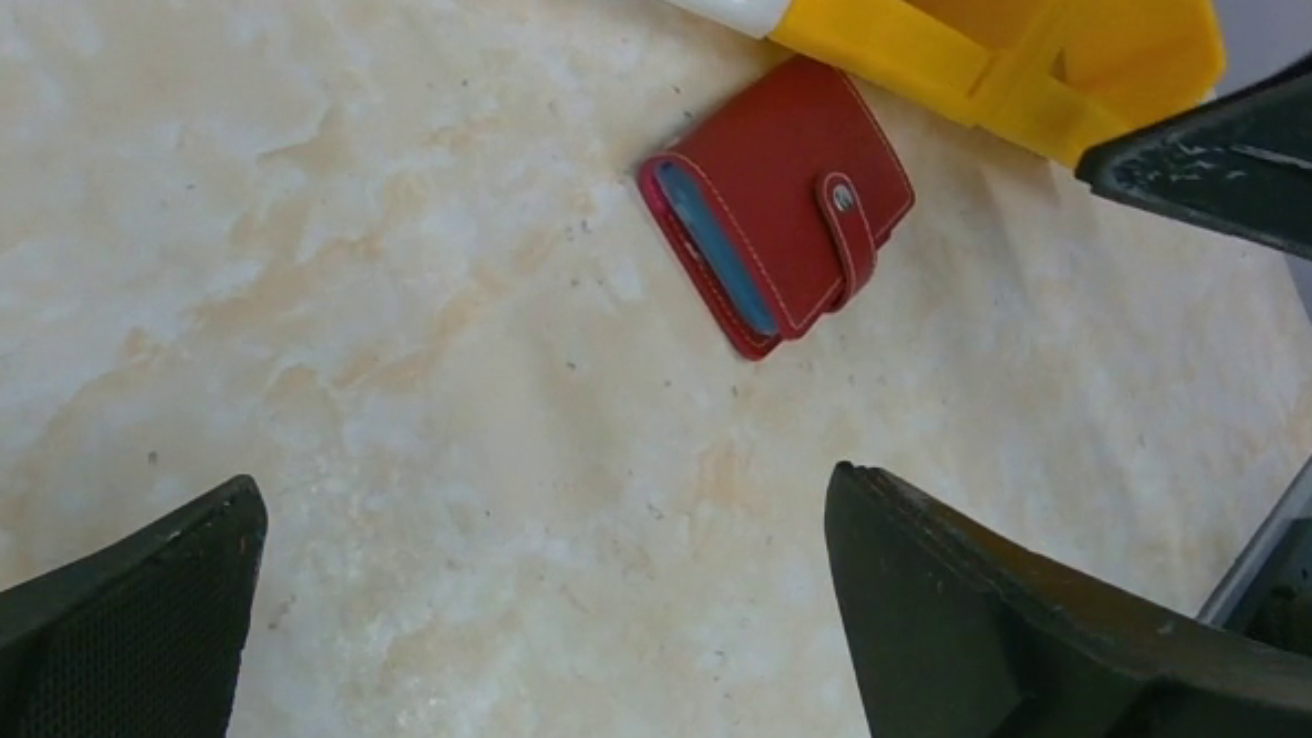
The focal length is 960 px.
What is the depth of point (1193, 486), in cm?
48.2
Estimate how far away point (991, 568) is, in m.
0.107
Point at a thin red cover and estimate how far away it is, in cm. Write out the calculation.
Pixel: (787, 147)
Edge pixels: (723, 109), (848, 297)
Span in the image = sqrt((848 - 723)**2 + (297 - 109)**2) = 226 px
True span ~ 7.6 cm
Depth = focal length * true span / span in the image = 960 * 7.6 / 226 = 32.3 cm
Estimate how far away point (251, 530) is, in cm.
14.2
